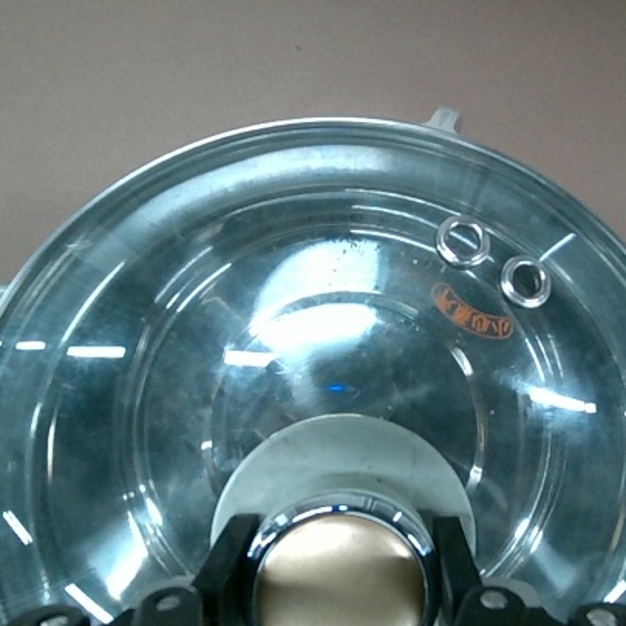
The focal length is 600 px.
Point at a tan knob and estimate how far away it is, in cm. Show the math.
Location: (340, 581)
Edges: (257, 596), (424, 596)
Apparent size = 424 − 257 = 167 px
Physical size ≈ 3.8 cm
Depth = focal length × physical size / apparent size = 600 × 3.8 / 167 = 13.7 cm
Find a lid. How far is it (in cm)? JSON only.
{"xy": [282, 275], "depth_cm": 20.3}
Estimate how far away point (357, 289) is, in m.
0.204
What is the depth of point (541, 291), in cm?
19.7
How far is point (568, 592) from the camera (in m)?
0.206
